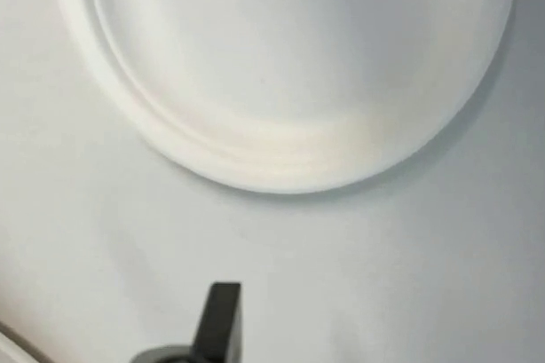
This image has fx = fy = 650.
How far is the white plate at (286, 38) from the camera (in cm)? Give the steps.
True size ~ 14.2 cm
Opposite edges: (84, 55), (493, 55)
Apparent size = 493 - 84 = 409 px
Depth = focal length * true size / apparent size = 650 * 14.2 / 409 = 22.6 cm
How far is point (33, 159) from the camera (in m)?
0.26
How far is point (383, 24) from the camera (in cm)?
22.5
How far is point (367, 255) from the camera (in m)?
0.27
